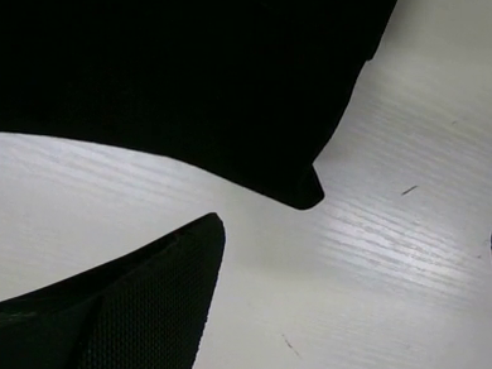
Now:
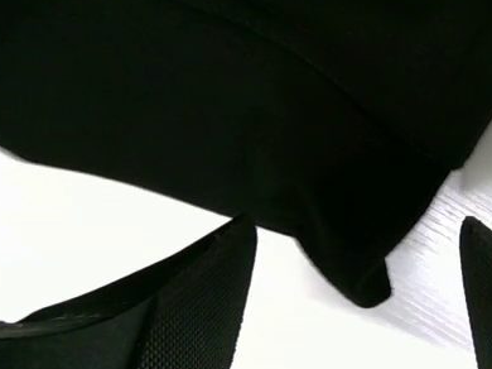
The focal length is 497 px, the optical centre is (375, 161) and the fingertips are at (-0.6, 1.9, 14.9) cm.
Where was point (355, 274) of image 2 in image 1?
[290, 186]
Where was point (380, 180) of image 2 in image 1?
[309, 93]
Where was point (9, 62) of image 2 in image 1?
out of view
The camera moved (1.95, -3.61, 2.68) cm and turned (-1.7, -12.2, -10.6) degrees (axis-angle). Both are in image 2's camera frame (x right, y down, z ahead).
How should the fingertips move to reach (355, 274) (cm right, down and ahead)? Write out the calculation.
Match in image 1: (290, 186)
Lens distortion: small
With the camera's turn undone = (290, 186) rotated by (1.7, 12.2, 10.6) degrees = (394, 165)
Parallax in y = 165 - 274 = -109 px
Pixels from centre = 165 - 161 = 4 px
Depth = (focal length * move down - pixels from centre * move ahead) / parallax = (497 * (-3.61) - 4 * 2.68) / (-109) = (-1794.17 - 10.72) / (-109) = -1804.89 / (-109) = 16.6 cm
Right of the camera = (x - centre x) * depth / focal length = (355 - 375) * 16.6 / 497 = -0.7 cm
Down from the camera = (y - centre y) * depth / focal length = (274 - 161) * 16.6 / 497 = 3.8 cm
From the fingertips = (right, down, depth) - fingertips = (-0.7, 3.8, 16.6) - (-0.6, 1.9, 14.9) = (-0.1, 1.9, 1.7) cm
Between the fingers? no
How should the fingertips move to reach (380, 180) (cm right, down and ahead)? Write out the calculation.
Match in image 1: (309, 93)
Lens distortion: small
With the camera's turn undone = (309, 93) rotated by (1.7, 12.2, 10.6) degrees = (430, 77)
Parallax in y = 77 - 180 = -103 px
Pixels from centre = 77 - 161 = -84 px
Depth = (focal length * move down - pixels from centre * move ahead) / parallax = (497 * (-3.61) - (-84) * 2.68) / (-103) = (-1794.17 - (-225.12)) / (-103) = -1569.05 / (-103) = 15.2 cm
Right of the camera = (x - centre x) * depth / focal length = (380 - 375) * 15.2 / 497 = 0.2 cm
Down from the camera = (y - centre y) * depth / focal length = (180 - 161) * 15.2 / 497 = 0.6 cm
From the fingertips = (right, down, depth) - fingertips = (0.2, 0.6, 15.2) - (-0.6, 1.9, 14.9) = (0.8, -1.3, 0.3) cm
Between the fingers? maybe
